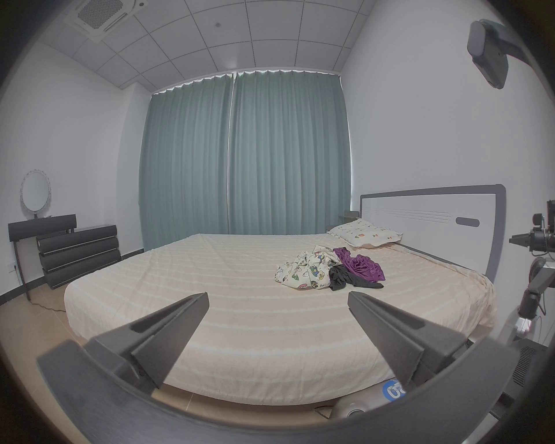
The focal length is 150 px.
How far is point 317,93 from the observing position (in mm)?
1770

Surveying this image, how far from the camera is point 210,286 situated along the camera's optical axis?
0.558 metres

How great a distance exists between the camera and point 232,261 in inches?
33.82

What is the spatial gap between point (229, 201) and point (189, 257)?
119.3 centimetres

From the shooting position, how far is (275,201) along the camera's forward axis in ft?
6.459

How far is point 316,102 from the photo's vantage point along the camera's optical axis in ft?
5.874

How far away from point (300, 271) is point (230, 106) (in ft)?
7.668

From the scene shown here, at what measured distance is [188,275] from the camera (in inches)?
24.99

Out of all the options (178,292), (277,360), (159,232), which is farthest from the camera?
(159,232)

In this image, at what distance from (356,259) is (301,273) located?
307mm

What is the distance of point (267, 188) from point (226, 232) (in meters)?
0.808

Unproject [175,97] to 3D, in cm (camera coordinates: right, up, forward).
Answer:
(-169.7, 207.3, 175.3)

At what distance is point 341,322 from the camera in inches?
14.24

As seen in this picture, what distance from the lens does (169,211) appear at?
200.3cm

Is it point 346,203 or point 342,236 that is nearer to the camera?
point 342,236

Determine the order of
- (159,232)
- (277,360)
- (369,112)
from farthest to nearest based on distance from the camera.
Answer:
(159,232) → (369,112) → (277,360)

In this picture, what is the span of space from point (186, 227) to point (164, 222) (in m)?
0.423

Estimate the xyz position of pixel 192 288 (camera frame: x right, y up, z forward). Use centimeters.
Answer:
(-34.0, -27.1, 53.1)

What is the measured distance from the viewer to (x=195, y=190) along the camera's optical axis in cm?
196.1

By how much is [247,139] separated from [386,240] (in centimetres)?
196.4

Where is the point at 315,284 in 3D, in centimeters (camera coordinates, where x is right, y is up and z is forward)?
(15.1, -24.2, 55.2)

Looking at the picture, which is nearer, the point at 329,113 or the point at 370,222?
the point at 370,222

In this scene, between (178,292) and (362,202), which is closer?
(178,292)
